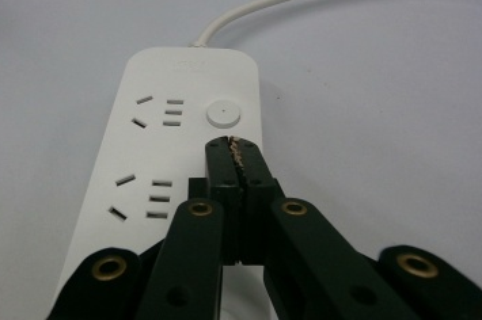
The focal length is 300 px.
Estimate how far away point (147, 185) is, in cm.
10.9
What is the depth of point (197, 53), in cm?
15.0
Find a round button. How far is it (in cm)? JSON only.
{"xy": [224, 113], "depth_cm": 12.5}
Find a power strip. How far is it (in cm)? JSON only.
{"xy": [186, 102], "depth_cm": 13.2}
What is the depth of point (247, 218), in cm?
7.7
